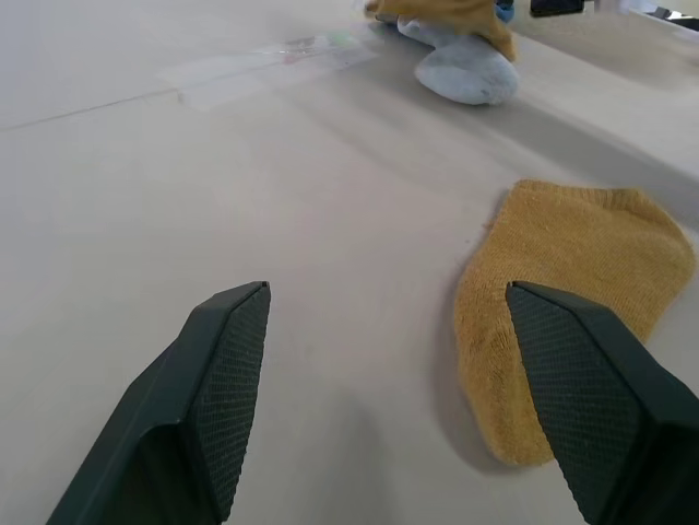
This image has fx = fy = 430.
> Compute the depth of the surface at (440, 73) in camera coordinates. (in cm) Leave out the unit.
31.5
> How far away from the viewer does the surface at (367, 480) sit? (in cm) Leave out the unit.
12.0
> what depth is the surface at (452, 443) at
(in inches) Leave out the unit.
5.2
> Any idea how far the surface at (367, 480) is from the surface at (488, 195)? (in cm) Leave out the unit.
16.4
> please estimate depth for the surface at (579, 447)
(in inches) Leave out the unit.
2.9
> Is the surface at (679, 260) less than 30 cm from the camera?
yes
